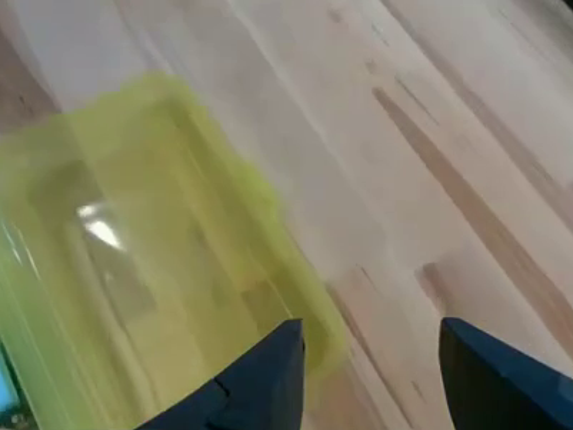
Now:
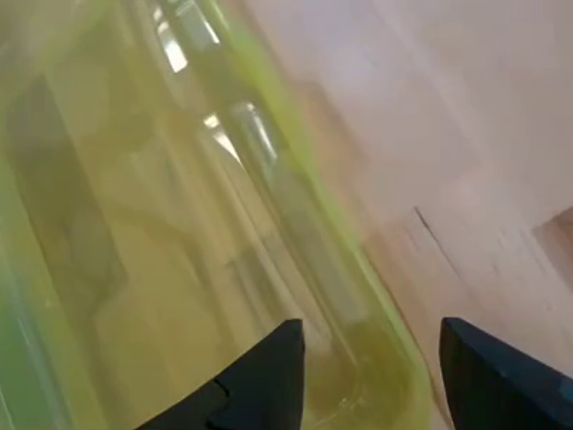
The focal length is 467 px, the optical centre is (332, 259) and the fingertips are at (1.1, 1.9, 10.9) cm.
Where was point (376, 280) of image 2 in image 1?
[337, 309]
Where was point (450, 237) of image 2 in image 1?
[378, 281]
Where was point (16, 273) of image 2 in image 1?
[53, 296]
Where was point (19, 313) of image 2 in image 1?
[61, 326]
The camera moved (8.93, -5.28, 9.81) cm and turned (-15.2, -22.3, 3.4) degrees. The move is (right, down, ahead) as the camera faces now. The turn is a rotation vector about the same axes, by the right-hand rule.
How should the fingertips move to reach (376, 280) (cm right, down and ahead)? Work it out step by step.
Same point in image 1: (337, 309)
Lens distortion: small
Without the rotation = (337, 309) rotated by (15.2, 22.3, -3.4) degrees = (531, 175)
Disparity in x = 531 - 376 = 155 px
Pixels from centre = 531 - 332 = 199 px
Depth = (focal length * move right - pixels from centre * move ahead) / disparity = (467 * 8.93 - 199 * 9.81) / 155 = (4170.31 - 1952.19) / 155 = 2218.12 / 155 = 14.3 cm
Right of the camera = (x - centre x) * depth / focal length = (376 - 332) * 14.3 / 467 = 1.3 cm
Down from the camera = (y - centre y) * depth / focal length = (280 - 259) * 14.3 / 467 = 0.6 cm
Offset = (right, down, depth) - fingertips = (1.3, 0.6, 14.3) - (1.1, 1.9, 10.9) = (0.2, -1.3, 3.4) cm
Between the fingers? no
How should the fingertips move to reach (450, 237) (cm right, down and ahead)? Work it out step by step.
Same point in image 1: (378, 281)
Lens distortion: small
Without the rotation = (378, 281) rotated by (15.2, 22.3, -3.4) degrees = (582, 139)
Disparity in x = 582 - 450 = 132 px
Pixels from centre = 582 - 332 = 250 px
Depth = (focal length * move right - pixels from centre * move ahead) / disparity = (467 * 8.93 - 250 * 9.81) / 132 = (4170.31 - 2452.5) / 132 = 1717.81 / 132 = 13.0 cm
Right of the camera = (x - centre x) * depth / focal length = (450 - 332) * 13.0 / 467 = 3.3 cm
Down from the camera = (y - centre y) * depth / focal length = (237 - 259) * 13.0 / 467 = -0.6 cm
Offset = (right, down, depth) - fingertips = (3.3, -0.6, 13.0) - (1.1, 1.9, 10.9) = (2.2, -2.5, 2.1) cm
Between the fingers? no
